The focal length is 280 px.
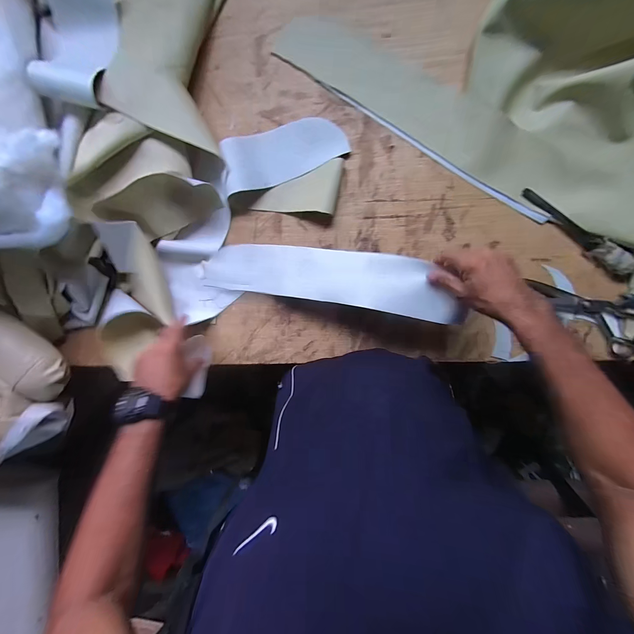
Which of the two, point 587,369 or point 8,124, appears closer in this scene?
point 587,369

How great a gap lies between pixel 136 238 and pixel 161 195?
9.5cm

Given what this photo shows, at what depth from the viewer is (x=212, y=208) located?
1.825 ft

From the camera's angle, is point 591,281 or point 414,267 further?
point 591,281

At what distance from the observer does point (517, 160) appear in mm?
511

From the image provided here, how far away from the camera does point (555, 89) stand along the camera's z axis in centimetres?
47.2

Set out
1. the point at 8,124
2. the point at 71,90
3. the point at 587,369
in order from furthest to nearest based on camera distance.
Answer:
the point at 71,90 → the point at 8,124 → the point at 587,369

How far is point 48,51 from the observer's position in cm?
48.2

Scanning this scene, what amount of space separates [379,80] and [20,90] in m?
0.587

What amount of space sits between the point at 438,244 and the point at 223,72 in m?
0.522

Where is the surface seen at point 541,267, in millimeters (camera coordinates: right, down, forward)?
(409, -90, 517)

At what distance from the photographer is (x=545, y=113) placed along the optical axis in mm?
475

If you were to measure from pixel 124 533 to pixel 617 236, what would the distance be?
2.834ft

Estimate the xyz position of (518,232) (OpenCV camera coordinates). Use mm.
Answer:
(369, -154, 519)

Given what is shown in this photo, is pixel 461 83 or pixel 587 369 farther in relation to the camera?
pixel 461 83

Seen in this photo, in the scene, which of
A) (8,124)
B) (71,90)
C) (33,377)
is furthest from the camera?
(33,377)

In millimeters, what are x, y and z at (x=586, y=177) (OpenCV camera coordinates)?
(464, -241, 490)

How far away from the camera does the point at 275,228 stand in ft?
1.853

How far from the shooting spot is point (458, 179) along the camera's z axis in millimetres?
515

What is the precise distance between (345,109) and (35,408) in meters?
0.797

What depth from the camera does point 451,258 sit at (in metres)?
0.403

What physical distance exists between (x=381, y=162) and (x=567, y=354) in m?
0.424

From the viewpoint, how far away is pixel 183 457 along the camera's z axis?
1.250 metres
